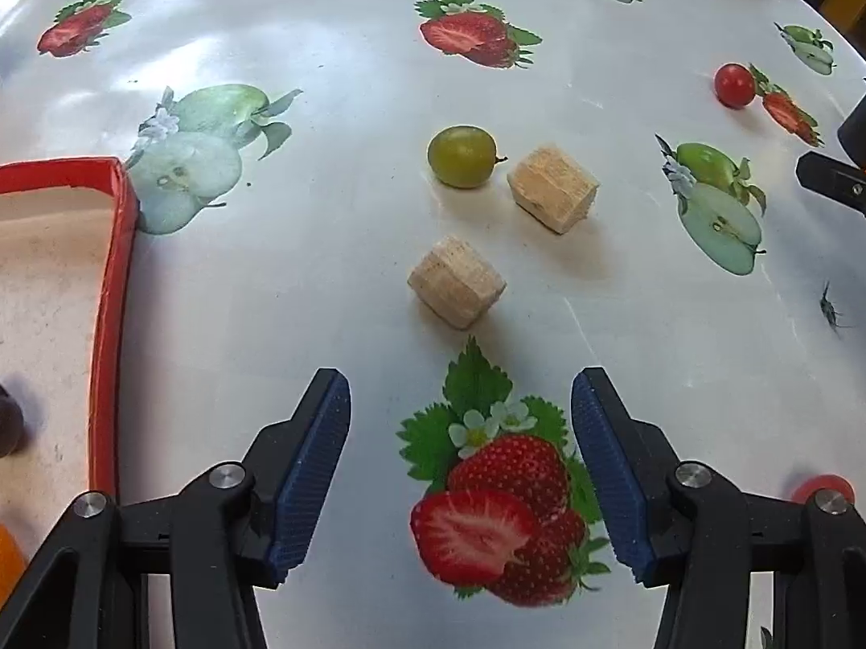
How far does the tray at (43,233) sit from the green grape at (464,153)?
Going straight from the green grape at (464,153) to the tray at (43,233) covers 18.5 centimeters.
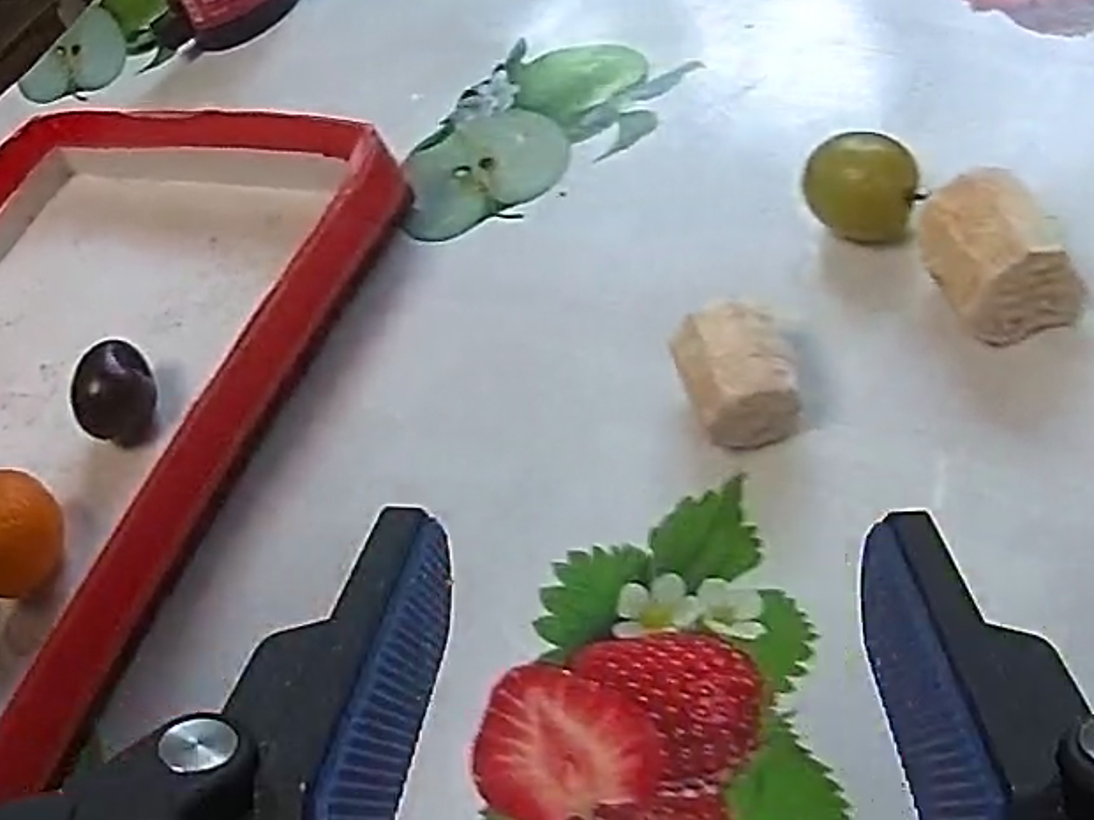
How far does the block at (996,256) sit from the tray at (212,240)?
Going straight from the tray at (212,240) to the block at (996,256) covers 24.7 centimeters.
